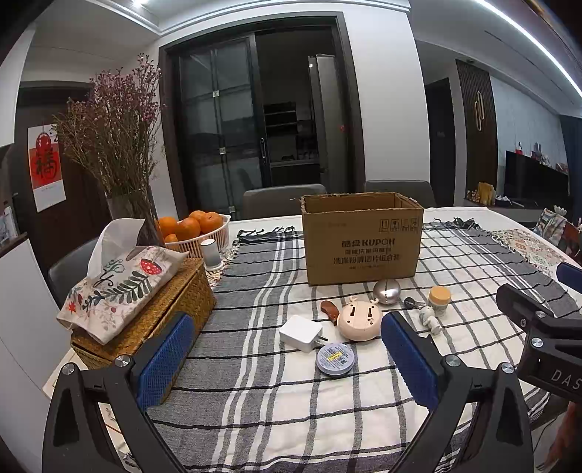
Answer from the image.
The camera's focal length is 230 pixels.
Q: distance between the yellow-lidded jar at [439, 300] and the round tin at [335, 359]? A rough figure will do. Reply in plain English. -> Roughly 197 mm.
Is the white charger at [301, 333] nearer than 100 mm to the camera or not? True or false? -> false
Please estimate how far the white charger at [301, 333] lies from the pink deer-shaped gadget at [359, 318]. A rough figure will do. Reply in plain English. -> roughly 87 mm
Camera-to-floral cover at [122, 288] range? A rough figure will do. Reply in plain English. -> The camera is 238 mm from the floral cover at [122, 288].
Work out how far the open cardboard box at [363, 239] is from the camera's viewpoint. A rough figure will do. Reply in plain English. -> Close to 395 mm.
